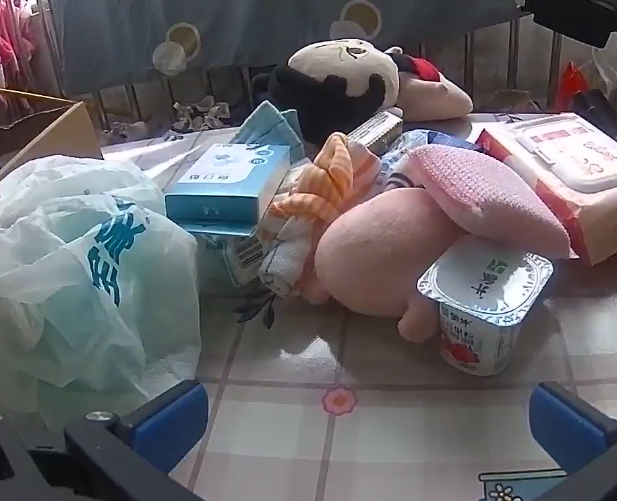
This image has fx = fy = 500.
**camera to the pink plush toy at pixel (x=372, y=253) distance pls
Report lengths in centimeters. Leave out the unit.**
29.6

**Which is nearer to us in this shot, the checked worktop at pixel (x=392, y=437) or the spot at (x=24, y=464)?**
spot at (x=24, y=464)

**Which one's further back, the spot at (x=367, y=363) or the foil-lidded yogurt cup at pixel (x=483, y=309)?**
spot at (x=367, y=363)

**Estimate the camera's range to the spot at (x=609, y=77). Report lengths in centimeters. Leave out the unit.**
127.6

**Is the spot at (x=46, y=330) in excess of 20 centimeters from the lens? Write 1 for yes and 0 for no.**
1

**When you look at this photo, can you tell me which of the two, the spot at (x=345, y=187) or the spot at (x=12, y=354), is positioned farther away from the camera that took it?**
spot at (x=345, y=187)

